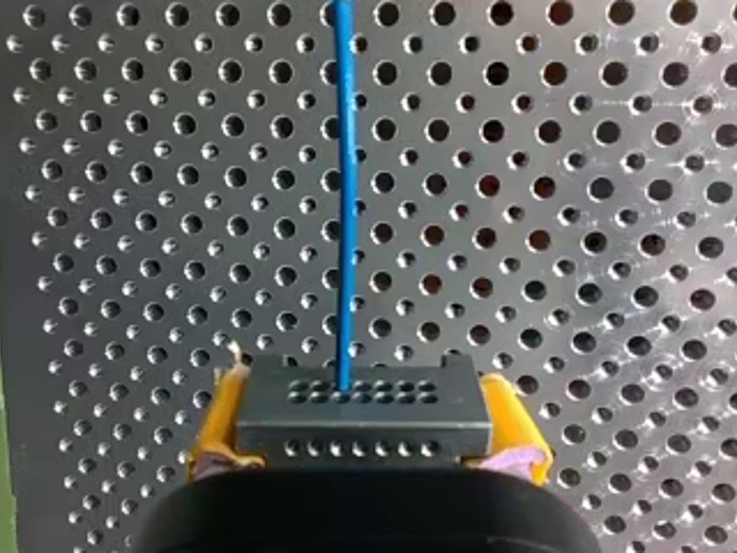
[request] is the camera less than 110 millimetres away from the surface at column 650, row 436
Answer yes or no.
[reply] no
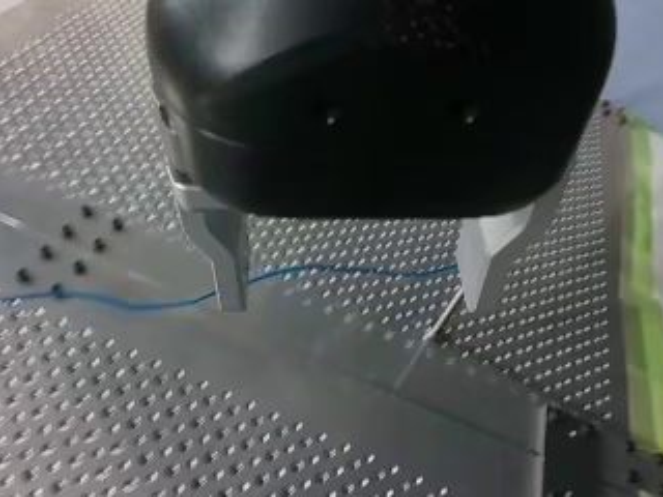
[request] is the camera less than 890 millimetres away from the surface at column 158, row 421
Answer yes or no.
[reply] yes
